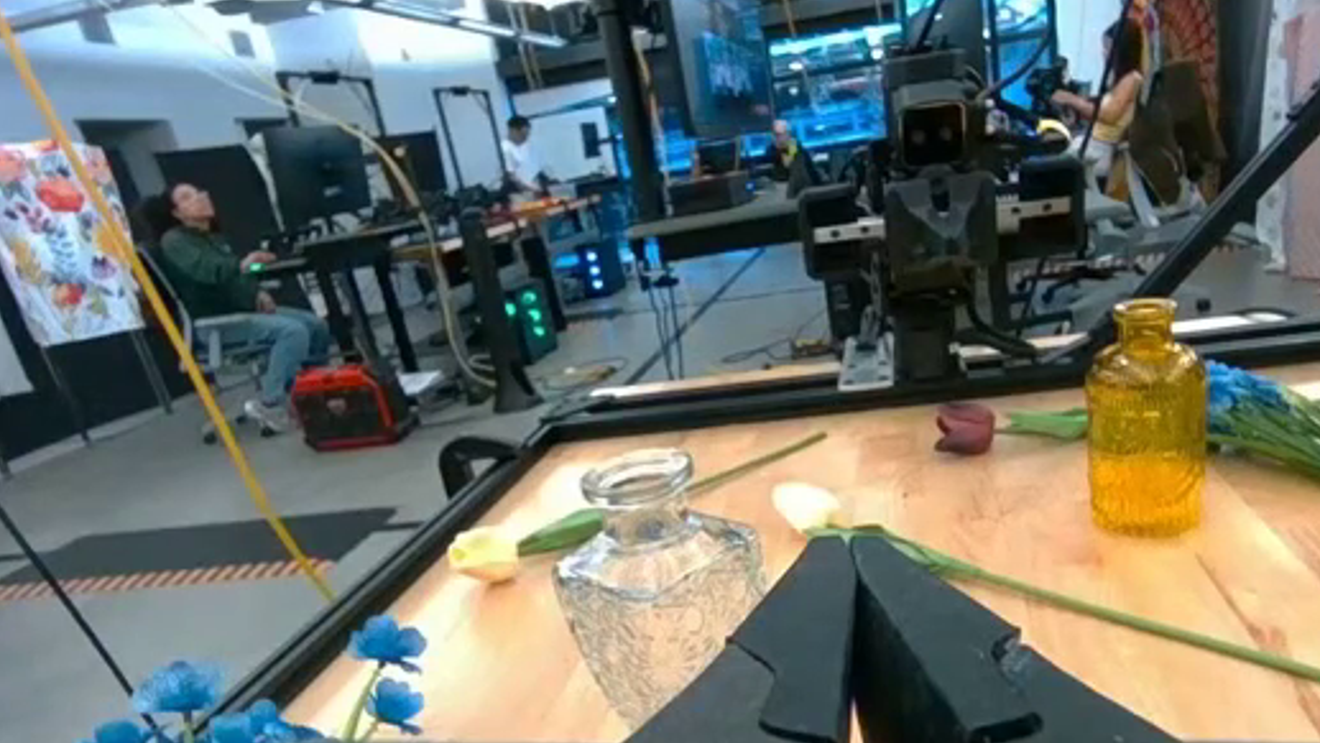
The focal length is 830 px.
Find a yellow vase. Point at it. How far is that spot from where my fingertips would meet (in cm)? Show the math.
Where the fingertips would meet: at (849, 589), depth ≈ 11.0 cm
Yellow vase: at (1150, 384), depth ≈ 44.8 cm
Forward = object depth - fingertip depth = 44.8 - 11.0 = 33.8 cm
Right of the fingertips ≈ 19.5 cm
Down from the fingertips ≈ -5.2 cm
Distance = sqrt(forward^2 + right^2 + down^2) = sqrt(33.8^2 + 19.5^2 + (-5.2)^2) = 39.4 cm
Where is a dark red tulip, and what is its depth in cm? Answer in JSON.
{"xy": [966, 422], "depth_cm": 62.1}
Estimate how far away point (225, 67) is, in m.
4.902
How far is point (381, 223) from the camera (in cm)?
425.3
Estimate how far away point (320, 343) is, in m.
4.416
